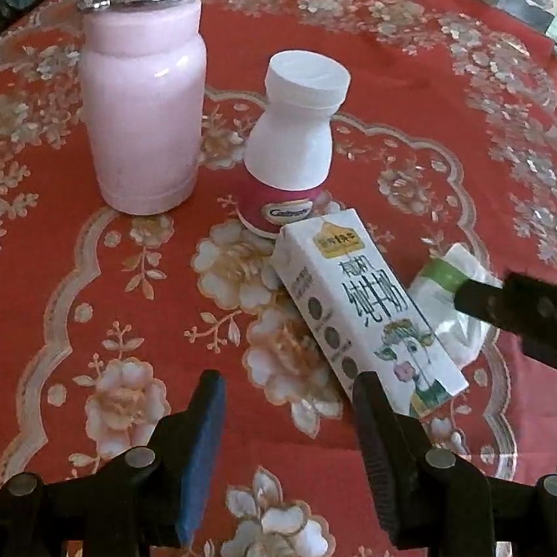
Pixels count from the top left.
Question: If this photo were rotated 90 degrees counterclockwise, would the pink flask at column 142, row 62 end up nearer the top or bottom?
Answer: bottom

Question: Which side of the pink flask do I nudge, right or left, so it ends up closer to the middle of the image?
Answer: left

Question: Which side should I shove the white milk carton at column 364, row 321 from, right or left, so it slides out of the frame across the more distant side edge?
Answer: right

